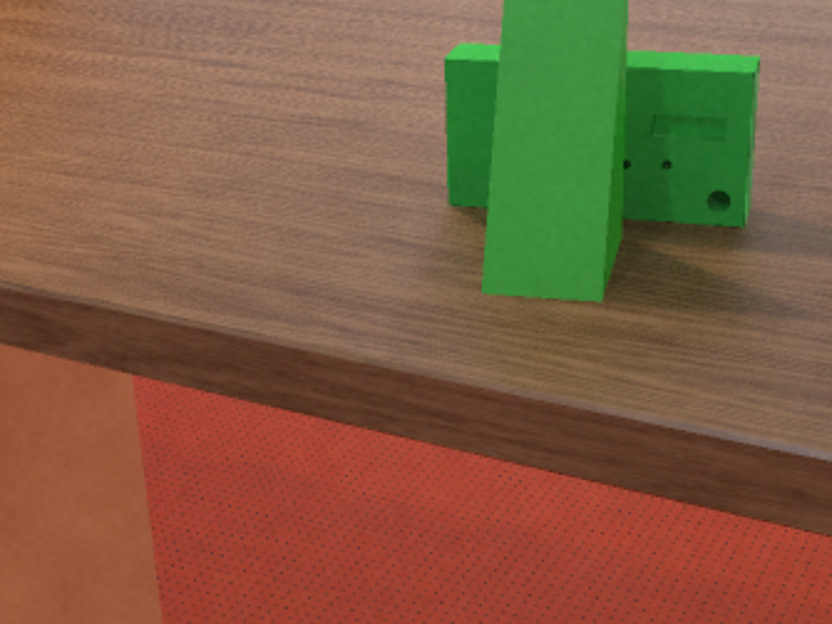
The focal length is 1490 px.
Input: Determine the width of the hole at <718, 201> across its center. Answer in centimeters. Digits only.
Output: 1
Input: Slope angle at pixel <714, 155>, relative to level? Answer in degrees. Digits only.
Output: 90
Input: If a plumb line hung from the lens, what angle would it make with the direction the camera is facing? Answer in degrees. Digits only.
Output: 66
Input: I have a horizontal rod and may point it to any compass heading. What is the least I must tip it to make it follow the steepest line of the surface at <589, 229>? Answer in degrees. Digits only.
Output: 63
